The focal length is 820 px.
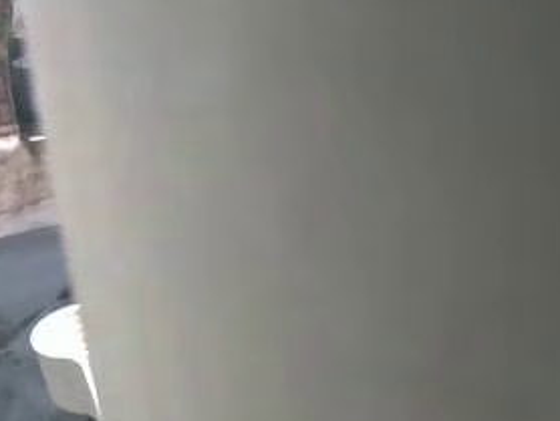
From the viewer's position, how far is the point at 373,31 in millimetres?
37

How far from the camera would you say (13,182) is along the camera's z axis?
995 mm

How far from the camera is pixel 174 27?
0.039 m

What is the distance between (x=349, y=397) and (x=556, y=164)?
0.053ft

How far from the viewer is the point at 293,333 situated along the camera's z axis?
0.138 feet

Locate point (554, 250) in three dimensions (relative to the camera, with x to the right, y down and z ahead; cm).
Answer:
(1.3, 0.2, 3.9)

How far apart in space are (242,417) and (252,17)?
2.2 centimetres

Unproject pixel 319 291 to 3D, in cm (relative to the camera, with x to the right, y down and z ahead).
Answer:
(0.2, 0.4, 4.1)

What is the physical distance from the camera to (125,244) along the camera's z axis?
0.147 ft

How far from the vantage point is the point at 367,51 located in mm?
37

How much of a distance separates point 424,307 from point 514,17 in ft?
0.046

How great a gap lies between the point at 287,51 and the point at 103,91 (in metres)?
0.010

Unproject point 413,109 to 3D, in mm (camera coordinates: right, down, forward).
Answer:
(6, -4, 37)

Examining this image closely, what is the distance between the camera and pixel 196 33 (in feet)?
0.127

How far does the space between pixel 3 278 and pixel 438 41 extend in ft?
2.012

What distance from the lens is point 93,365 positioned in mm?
53

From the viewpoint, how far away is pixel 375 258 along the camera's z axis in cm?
4.0
